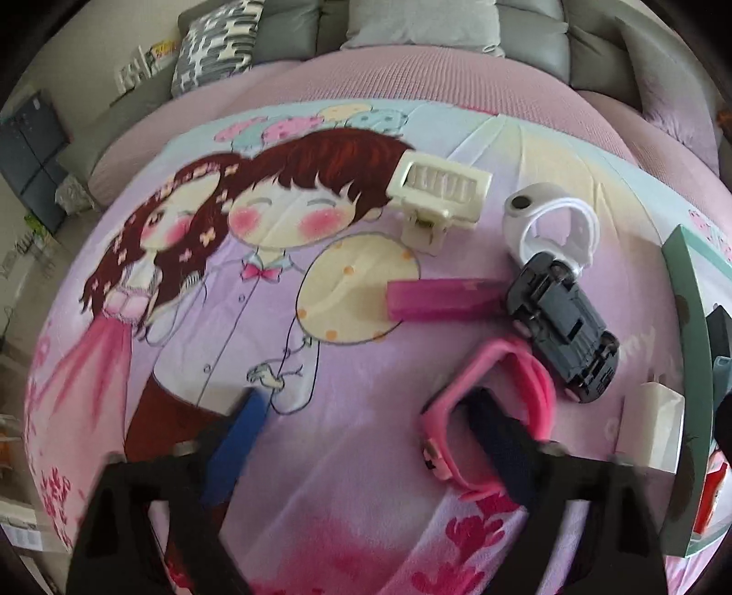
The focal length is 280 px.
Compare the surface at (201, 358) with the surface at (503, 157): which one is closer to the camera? Looking at the surface at (201, 358) and the surface at (503, 157), the camera sits closer to the surface at (201, 358).
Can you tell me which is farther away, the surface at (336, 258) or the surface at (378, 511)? Between the surface at (336, 258) and the surface at (378, 511), the object deeper in the scene is the surface at (336, 258).
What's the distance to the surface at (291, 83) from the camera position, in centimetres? The surface at (291, 83) appears at a camera distance of 36.1 centimeters.
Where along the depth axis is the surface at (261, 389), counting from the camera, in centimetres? The surface at (261, 389) lies at roughly 12.0 centimeters from the camera.
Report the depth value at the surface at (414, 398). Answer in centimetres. Along the camera's viewing axis, the surface at (414, 398) is 11.3 centimeters out.
